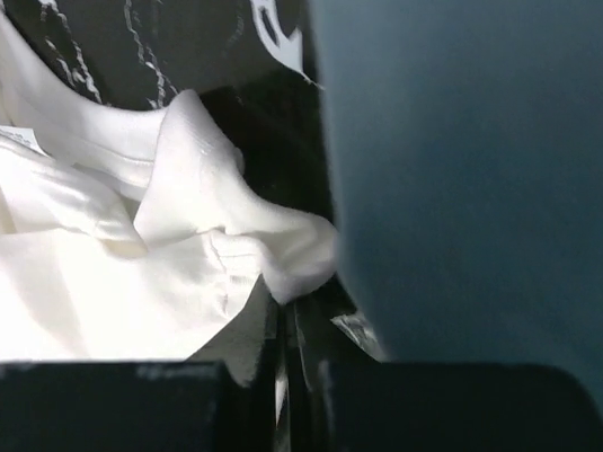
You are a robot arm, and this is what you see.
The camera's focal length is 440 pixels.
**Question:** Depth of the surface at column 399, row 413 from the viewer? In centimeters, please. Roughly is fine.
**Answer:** 3

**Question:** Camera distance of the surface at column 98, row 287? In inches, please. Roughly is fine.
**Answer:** 7

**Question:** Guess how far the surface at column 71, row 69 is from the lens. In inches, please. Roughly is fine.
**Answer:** 7

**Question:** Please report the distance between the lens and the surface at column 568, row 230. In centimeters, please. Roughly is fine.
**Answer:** 11

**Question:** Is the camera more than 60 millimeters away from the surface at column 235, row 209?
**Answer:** yes

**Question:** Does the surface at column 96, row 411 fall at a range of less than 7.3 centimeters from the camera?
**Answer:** yes

